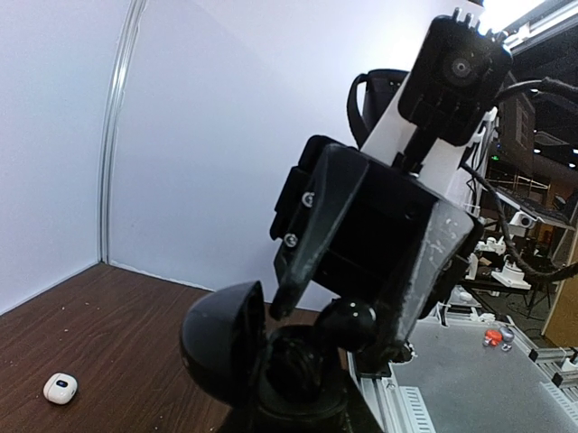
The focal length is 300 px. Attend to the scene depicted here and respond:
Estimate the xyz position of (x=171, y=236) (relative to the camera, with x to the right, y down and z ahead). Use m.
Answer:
(-0.350, 0.032, 0.795)

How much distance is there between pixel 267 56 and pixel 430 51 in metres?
0.712

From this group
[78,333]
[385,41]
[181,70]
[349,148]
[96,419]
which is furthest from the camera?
[181,70]

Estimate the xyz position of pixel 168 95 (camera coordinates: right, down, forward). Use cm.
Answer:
(-35.1, -35.5, 72.6)

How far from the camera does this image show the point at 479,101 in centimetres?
9.9

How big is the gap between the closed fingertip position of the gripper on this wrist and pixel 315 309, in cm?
73.3

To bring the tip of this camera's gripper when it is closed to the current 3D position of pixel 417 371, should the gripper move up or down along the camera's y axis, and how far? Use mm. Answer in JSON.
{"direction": "down", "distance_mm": 240}

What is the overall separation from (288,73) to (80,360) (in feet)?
2.512

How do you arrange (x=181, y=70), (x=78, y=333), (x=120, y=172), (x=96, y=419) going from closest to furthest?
(x=96, y=419)
(x=78, y=333)
(x=181, y=70)
(x=120, y=172)

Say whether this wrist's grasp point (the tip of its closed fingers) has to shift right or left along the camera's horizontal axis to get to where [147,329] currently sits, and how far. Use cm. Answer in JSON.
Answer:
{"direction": "left", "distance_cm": 29.8}

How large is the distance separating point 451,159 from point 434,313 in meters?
0.780

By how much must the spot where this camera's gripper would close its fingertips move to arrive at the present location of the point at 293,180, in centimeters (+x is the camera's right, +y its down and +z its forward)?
(-0.3, -7.5, 5.8)

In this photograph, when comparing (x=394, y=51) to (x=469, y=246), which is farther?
(x=394, y=51)

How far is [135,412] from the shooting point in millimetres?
326

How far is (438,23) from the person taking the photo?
0.090m

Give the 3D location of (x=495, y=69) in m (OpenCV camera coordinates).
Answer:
(0.077, -0.060, 0.090)

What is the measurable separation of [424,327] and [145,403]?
2.164 ft

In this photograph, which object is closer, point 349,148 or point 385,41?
point 349,148

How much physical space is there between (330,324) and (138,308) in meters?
0.643

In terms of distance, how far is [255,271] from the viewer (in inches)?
31.31

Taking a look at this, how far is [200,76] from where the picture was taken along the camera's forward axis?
2.339 ft

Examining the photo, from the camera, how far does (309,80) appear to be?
0.701 meters

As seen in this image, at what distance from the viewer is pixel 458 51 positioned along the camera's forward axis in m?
0.093

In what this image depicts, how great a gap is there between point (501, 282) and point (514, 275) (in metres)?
0.075

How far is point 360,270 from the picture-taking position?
0.470ft

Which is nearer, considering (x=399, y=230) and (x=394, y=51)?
(x=399, y=230)

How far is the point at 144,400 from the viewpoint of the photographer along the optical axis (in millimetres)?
352
